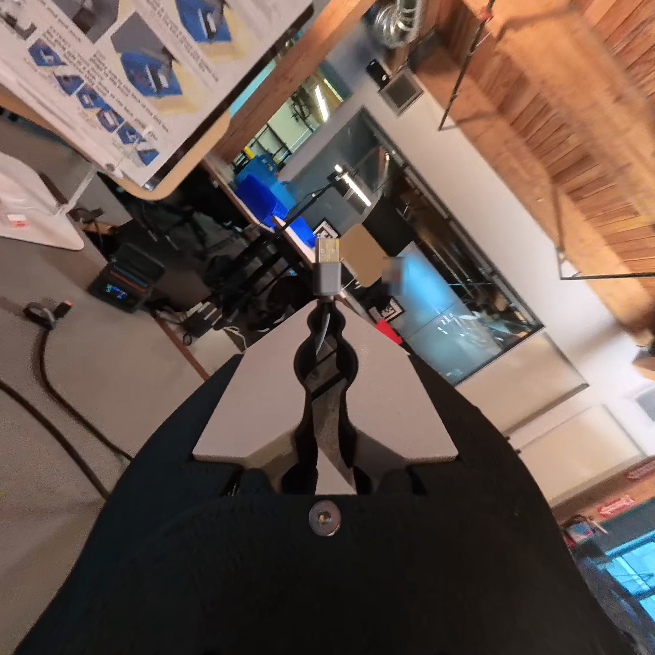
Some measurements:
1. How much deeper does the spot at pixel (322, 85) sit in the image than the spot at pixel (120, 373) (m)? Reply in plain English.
The extra depth of the spot at pixel (322, 85) over the spot at pixel (120, 373) is 3.26m.
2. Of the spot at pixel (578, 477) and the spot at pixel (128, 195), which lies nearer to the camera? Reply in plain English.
Of the spot at pixel (128, 195) and the spot at pixel (578, 477), the one nearer the lens is the spot at pixel (128, 195).
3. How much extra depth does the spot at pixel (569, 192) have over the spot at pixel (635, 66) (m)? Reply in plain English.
Relative to the spot at pixel (635, 66), the spot at pixel (569, 192) is further back by 1.20m.
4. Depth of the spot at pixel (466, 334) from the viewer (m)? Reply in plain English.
The spot at pixel (466, 334) appears at a camera distance of 3.81m.
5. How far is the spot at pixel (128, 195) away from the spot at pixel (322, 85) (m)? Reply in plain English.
The spot at pixel (128, 195) and the spot at pixel (322, 85) sit about 3.16m from each other.
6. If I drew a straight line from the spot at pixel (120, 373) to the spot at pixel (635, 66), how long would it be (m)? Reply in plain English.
From the spot at pixel (120, 373) to the spot at pixel (635, 66) it is 3.53m.
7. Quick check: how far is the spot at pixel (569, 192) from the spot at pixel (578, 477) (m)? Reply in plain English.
The spot at pixel (578, 477) lies at a distance from the spot at pixel (569, 192) of about 3.76m.
